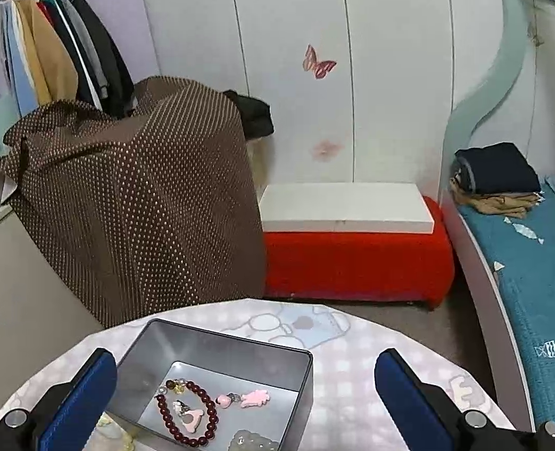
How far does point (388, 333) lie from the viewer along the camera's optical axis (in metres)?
0.30

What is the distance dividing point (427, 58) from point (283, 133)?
0.65m

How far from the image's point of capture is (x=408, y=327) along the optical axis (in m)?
1.11

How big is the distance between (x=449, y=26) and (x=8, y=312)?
1.68m

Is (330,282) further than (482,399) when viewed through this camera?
Yes

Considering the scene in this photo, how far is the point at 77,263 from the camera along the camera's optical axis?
0.78 meters

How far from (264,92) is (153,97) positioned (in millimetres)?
422

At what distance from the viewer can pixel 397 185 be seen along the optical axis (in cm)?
125.8

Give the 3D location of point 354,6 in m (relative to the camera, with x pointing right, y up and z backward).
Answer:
(0.292, 0.789, -0.939)

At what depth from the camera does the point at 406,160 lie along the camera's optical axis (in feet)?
4.00

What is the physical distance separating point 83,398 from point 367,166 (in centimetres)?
130.4

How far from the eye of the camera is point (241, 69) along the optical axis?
1134 millimetres

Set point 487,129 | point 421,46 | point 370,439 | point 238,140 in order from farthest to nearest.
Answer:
point 487,129 → point 421,46 → point 238,140 → point 370,439

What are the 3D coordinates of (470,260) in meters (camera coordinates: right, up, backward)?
(0.622, -0.092, -0.898)

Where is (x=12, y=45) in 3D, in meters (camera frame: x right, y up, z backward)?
(-0.759, 0.582, -0.602)

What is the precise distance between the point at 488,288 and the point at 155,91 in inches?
47.20

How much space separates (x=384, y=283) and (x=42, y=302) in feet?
3.72

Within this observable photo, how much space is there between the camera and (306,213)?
1124mm

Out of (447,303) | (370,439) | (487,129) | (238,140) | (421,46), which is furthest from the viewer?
(447,303)

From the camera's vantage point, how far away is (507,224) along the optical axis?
879mm

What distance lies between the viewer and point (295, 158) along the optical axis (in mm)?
1305

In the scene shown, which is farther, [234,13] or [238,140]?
[234,13]
